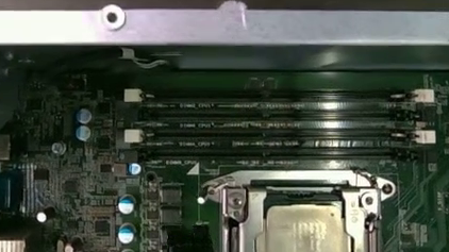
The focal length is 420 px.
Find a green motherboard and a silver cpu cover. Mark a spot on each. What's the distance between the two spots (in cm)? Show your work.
Green motherboard: at (126, 158), depth ~ 21.9 cm
Silver cpu cover: at (293, 223), depth ~ 21.6 cm
Difference across the image ~ 9.2 cm
Depth difference = 21.9 - 21.6 = 0.3 cm
Total distance = sqrt(difference across the image**2 + depth difference**2) = sqrt(9.2**2 + 0.3**2) = 9.2 cm
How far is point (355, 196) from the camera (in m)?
0.218
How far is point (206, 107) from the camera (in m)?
0.226
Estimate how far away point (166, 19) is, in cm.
8.0
